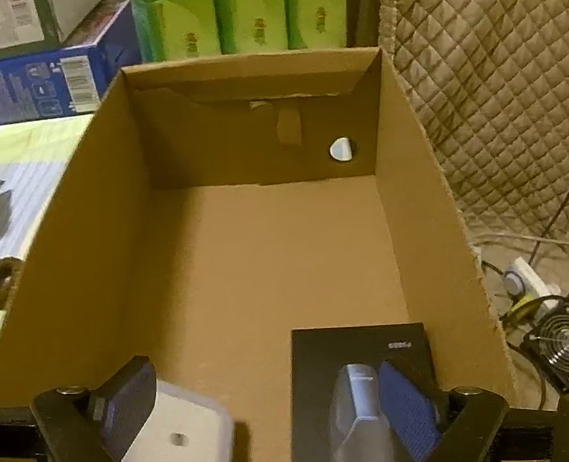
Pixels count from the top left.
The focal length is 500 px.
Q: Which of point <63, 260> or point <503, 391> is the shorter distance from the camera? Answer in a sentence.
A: Point <503, 391> is the nearer one.
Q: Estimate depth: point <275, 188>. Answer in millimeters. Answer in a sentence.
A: Point <275, 188> sits about 454 millimeters away.
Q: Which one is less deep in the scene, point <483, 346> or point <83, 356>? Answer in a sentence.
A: Point <483, 346> is closer.
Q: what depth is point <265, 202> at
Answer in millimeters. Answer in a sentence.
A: That's 441 millimeters.
